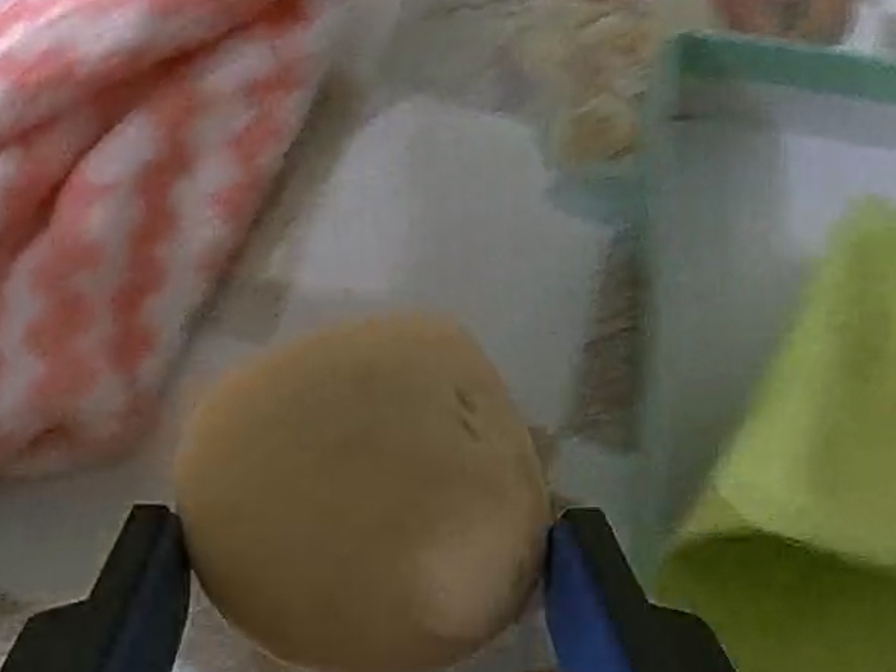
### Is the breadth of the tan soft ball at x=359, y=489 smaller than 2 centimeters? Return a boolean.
False

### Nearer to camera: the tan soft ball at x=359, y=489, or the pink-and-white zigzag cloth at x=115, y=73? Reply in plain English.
Comparing the tan soft ball at x=359, y=489 with the pink-and-white zigzag cloth at x=115, y=73, the nearer to the camera is the tan soft ball.

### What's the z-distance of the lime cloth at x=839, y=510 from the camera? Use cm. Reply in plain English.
The lime cloth at x=839, y=510 is at a depth of 12.9 centimeters.

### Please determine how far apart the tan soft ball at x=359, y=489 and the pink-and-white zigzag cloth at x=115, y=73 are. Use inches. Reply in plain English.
The estimated distance from the pink-and-white zigzag cloth at x=115, y=73 to the tan soft ball at x=359, y=489 is 4.2 inches.

